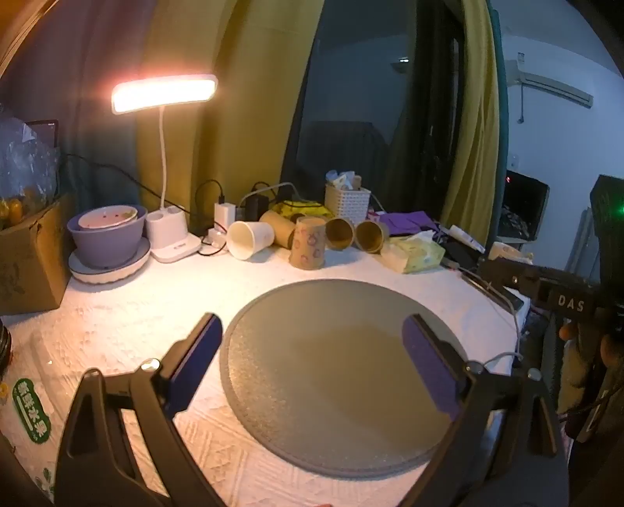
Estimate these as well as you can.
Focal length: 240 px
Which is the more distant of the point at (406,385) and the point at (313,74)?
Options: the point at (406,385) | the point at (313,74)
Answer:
the point at (313,74)
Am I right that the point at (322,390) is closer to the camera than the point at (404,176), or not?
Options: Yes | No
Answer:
Yes
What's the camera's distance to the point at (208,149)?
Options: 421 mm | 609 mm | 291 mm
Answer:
421 mm
